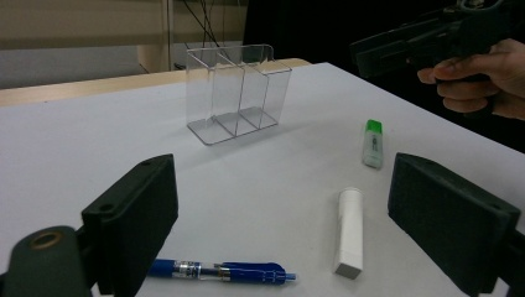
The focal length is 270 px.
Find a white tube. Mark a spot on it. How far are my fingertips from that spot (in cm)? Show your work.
Where the fingertips would meet: pixel (285, 166), depth: about 11.4 cm
White tube: pixel (351, 229), depth: about 24.0 cm
Ahead = object depth - fingertip depth = 24.0 - 11.4 = 12.6 cm
Right of the fingertips: about 7.0 cm
Down from the fingertips: about 6.5 cm
Straight-line distance = sqrt(ahead^2 + right^2 + down^2) = sqrt(12.6^2 + 7.0^2 + 6.5^2) = 15.8 cm
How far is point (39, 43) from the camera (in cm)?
130.5
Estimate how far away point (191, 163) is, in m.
0.305
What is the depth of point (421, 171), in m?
0.080
